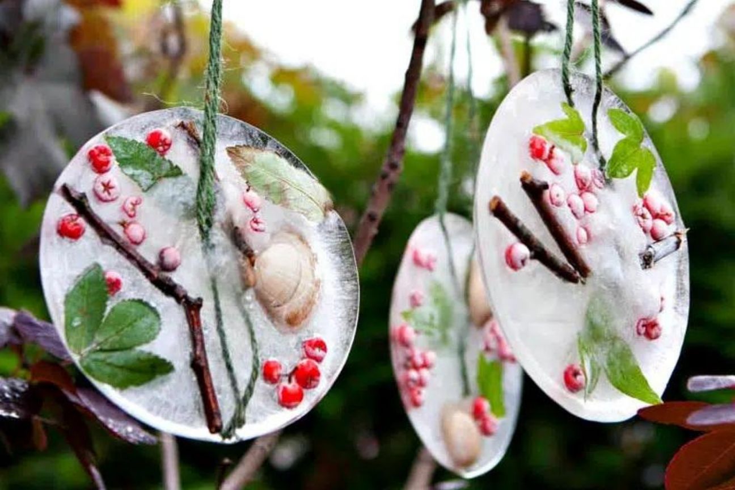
Operator: i need the depth for the green leaf seen at (282, 181)
Report lengths in centimeters.
Robot: Its depth is about 48.6 cm.
Operator: From where this photo was taken, how far away is the spot at pixel (429, 364)? Report lengths in centimeters.
Robot: Roughly 62.6 cm.
Operator: the camera and the sprig of leaves seen at (111, 333) more than 90 cm apart? Write 1 for yes and 0 for no.
Robot: 0
Operator: The green leaf seen at (282, 181) from the frozen ice disc with berries seen at (581, 249), distance? Report lengths in centimeters.
Robot: They're about 11.7 cm apart.
Operator: Checking: how far is the snail shell seen at (287, 280) from my camera right now? Report lengths in centimeters.
Robot: About 48.1 cm.
